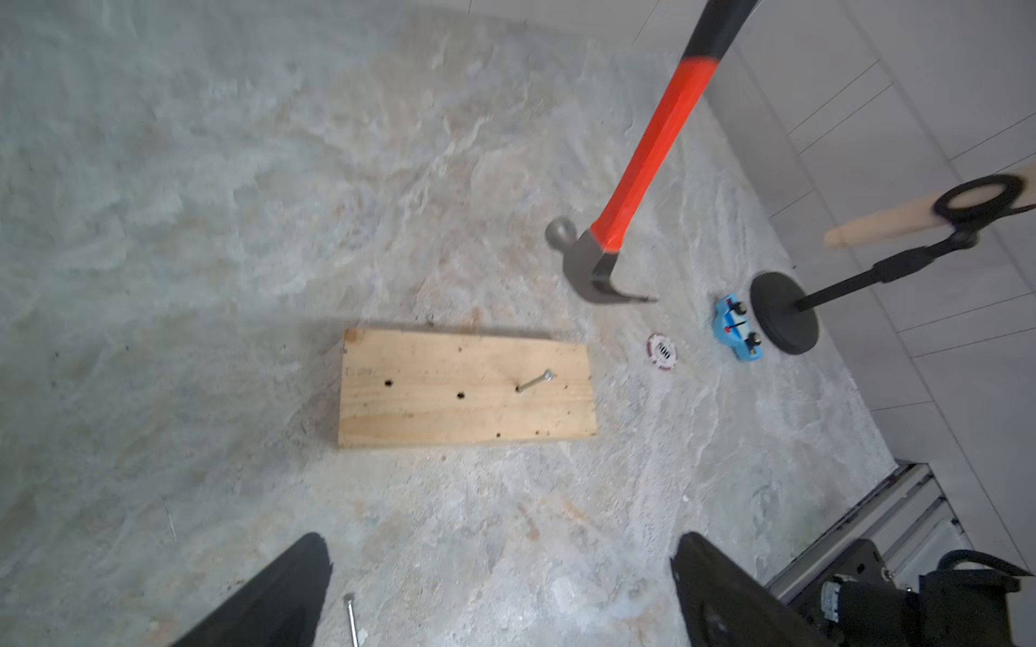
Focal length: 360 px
Need to know how long the pale wooden board located at (415, 412) is before moving on. Answer in centimetres. Answer in JSON.
=> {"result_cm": 19.2}
